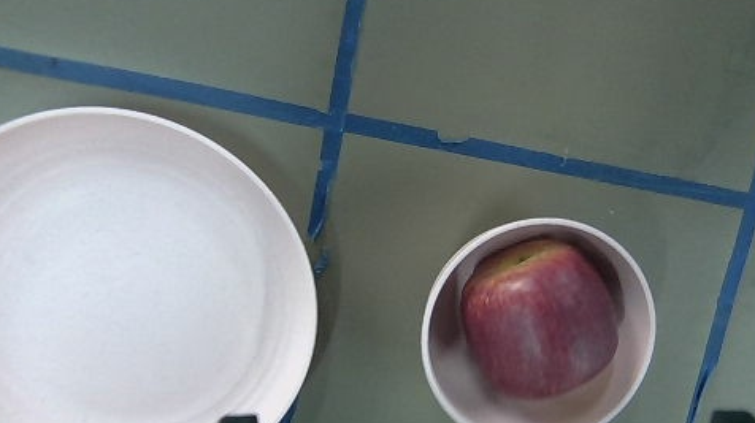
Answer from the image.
> Width across the apple located at x=536, y=301, please.
7.3 centimetres.
> If I'm looking through this camera, how far away is the plate located at x=114, y=295?
37.5 centimetres.
> So how far away from us is the bowl located at x=508, y=422 in this picture?
38.7 centimetres.
